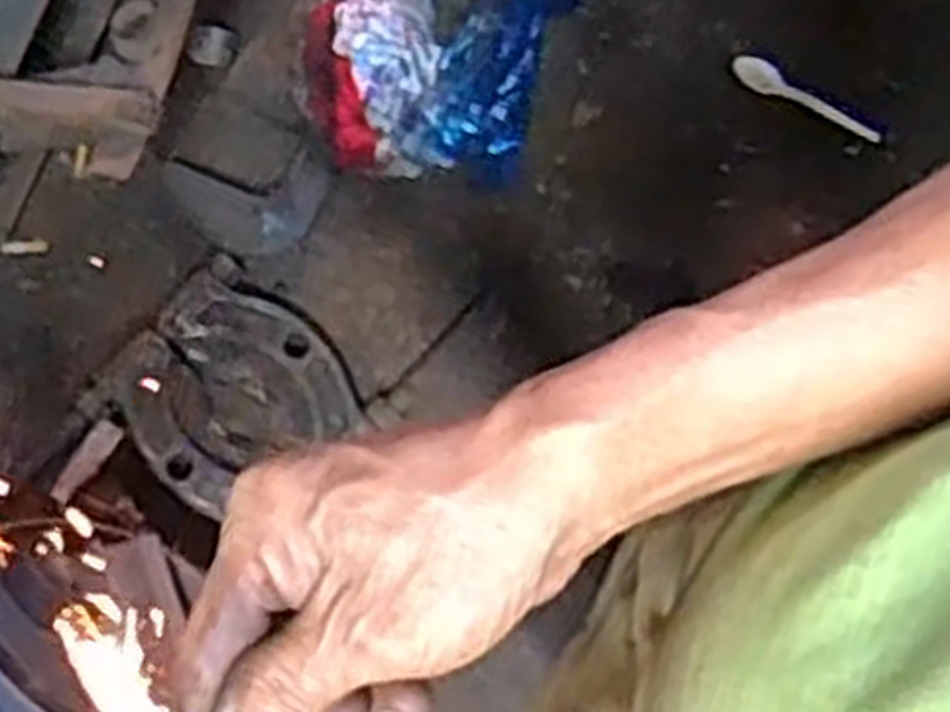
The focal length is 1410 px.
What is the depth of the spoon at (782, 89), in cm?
136.8
